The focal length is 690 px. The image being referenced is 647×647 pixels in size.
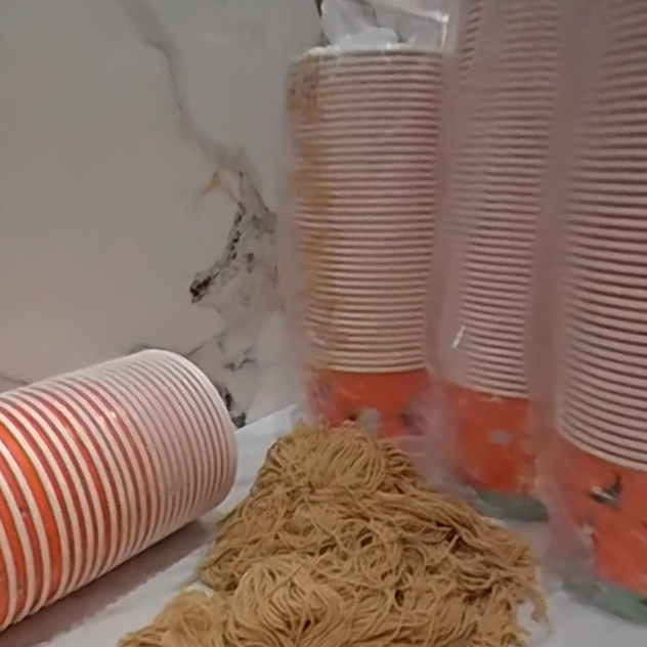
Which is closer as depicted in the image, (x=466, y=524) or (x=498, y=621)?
(x=498, y=621)

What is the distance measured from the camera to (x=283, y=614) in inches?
17.29

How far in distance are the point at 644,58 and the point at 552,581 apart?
1.284 feet

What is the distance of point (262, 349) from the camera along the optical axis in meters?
0.88

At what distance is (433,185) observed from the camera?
64.3 cm

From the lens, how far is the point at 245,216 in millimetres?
840

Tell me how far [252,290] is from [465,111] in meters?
0.36

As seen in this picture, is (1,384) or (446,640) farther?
(1,384)

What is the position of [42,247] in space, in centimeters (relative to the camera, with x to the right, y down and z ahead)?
(-29.2, -7.9, 71.9)

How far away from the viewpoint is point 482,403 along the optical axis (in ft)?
2.04

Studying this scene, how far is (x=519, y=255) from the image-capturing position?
0.58 meters

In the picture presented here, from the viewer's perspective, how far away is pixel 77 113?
0.70 metres

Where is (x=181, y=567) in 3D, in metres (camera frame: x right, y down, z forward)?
(-0.120, 0.206, 0.583)

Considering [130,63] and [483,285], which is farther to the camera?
[130,63]

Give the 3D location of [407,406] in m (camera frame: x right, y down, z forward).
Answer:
(0.089, 0.088, 0.728)

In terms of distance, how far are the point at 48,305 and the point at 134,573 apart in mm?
301

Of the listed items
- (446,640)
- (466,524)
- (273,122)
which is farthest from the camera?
(273,122)

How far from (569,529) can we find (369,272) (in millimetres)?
291

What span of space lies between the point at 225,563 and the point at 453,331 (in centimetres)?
29.0

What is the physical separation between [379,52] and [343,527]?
0.42 m

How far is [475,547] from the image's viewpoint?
578 millimetres

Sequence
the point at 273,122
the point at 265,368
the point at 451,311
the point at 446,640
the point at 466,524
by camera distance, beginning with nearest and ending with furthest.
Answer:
the point at 446,640
the point at 466,524
the point at 451,311
the point at 273,122
the point at 265,368

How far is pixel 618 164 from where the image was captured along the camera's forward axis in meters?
0.45
